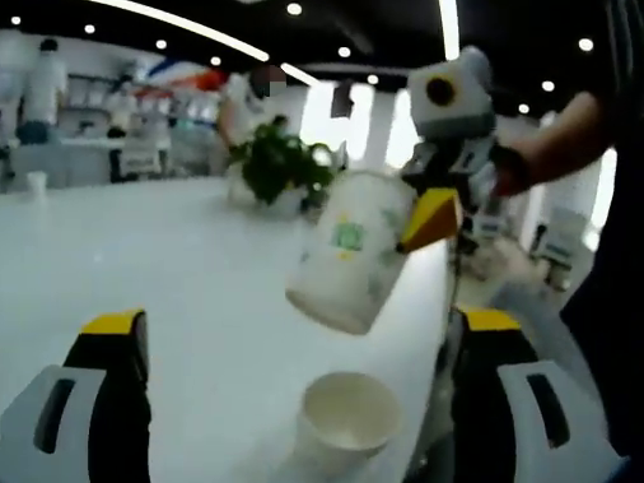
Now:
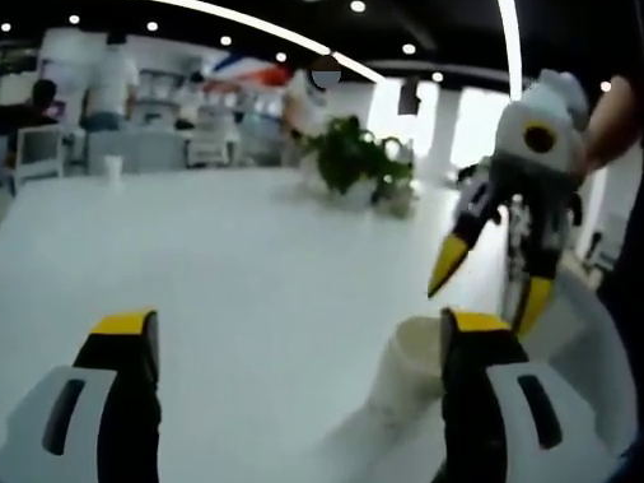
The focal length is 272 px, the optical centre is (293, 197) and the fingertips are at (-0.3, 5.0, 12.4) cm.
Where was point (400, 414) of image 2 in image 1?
[331, 466]
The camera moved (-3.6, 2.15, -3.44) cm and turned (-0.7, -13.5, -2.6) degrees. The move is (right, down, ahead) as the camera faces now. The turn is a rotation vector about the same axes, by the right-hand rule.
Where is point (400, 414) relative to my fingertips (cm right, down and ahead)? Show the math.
In image 1: (331, 466)
Lens distortion: too large to triangulate
Estimated depth ≈ 17.7 cm
Right of the camera ≈ 9.9 cm
Down from the camera ≈ 20.1 cm
From the fingertips = (right, down, depth) − fingertips = (9.9, 20.1, 17.7) − (-0.3, 5.0, 12.4) = (10.2, 15.1, 5.3) cm
Between the fingers? no
